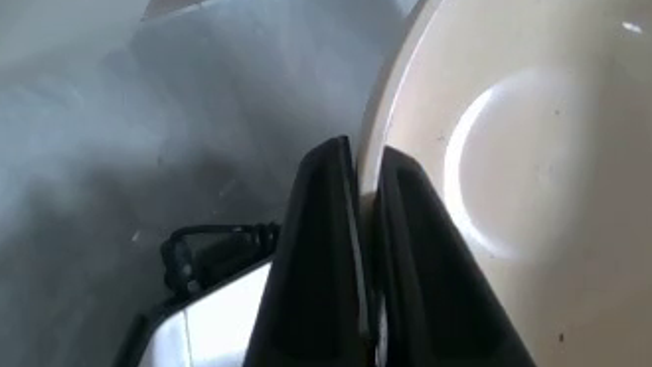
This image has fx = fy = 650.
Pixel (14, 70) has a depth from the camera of 49 cm.
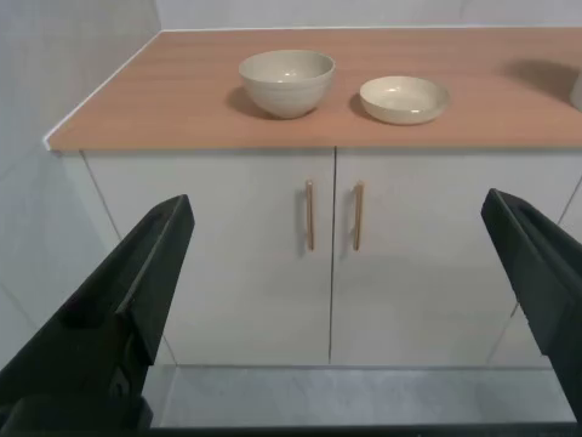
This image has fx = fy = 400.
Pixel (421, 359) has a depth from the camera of 96 cm.
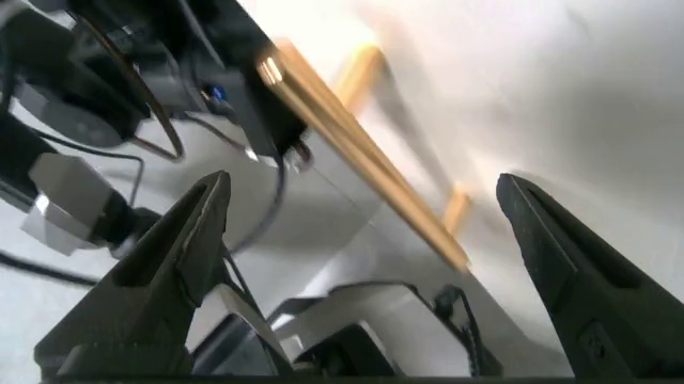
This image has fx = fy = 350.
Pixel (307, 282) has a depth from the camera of 98 cm.
